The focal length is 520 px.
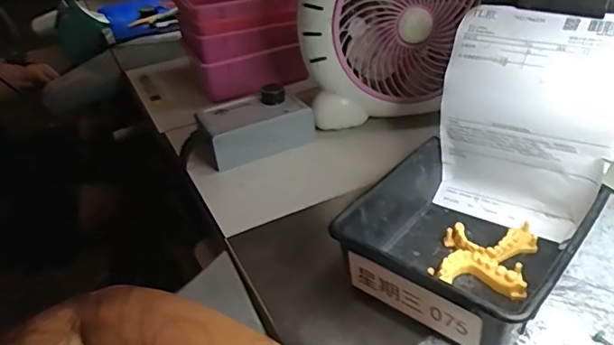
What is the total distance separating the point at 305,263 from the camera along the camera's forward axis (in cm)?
47.4

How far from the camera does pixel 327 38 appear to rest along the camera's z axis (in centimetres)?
61.6

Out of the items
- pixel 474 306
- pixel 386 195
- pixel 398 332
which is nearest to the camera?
pixel 474 306

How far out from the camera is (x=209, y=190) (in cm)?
61.1

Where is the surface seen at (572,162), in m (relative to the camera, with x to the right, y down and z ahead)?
(0.222, -0.009, 0.434)

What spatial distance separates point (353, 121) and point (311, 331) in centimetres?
33.1

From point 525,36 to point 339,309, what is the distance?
27.8 cm

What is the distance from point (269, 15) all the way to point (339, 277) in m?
0.429

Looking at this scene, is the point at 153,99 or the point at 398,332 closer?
the point at 398,332

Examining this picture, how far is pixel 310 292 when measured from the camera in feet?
1.452

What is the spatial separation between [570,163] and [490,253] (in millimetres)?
100

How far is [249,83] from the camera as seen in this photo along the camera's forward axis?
783 millimetres

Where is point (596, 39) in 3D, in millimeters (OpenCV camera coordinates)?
(232, -107, 415)

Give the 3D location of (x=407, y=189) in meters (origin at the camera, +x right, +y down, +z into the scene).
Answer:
(0.094, 0.016, 0.485)

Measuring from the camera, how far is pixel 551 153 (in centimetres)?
44.2

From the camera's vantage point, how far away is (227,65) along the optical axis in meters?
0.722

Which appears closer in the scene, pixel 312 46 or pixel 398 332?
pixel 398 332

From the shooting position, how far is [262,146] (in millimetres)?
625

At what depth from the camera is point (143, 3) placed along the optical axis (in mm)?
1122

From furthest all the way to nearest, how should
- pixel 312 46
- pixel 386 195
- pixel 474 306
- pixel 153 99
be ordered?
pixel 153 99 > pixel 312 46 > pixel 386 195 > pixel 474 306

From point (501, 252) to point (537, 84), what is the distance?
0.477 ft

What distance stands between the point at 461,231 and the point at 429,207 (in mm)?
63

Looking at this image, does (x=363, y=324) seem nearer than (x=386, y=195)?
Yes
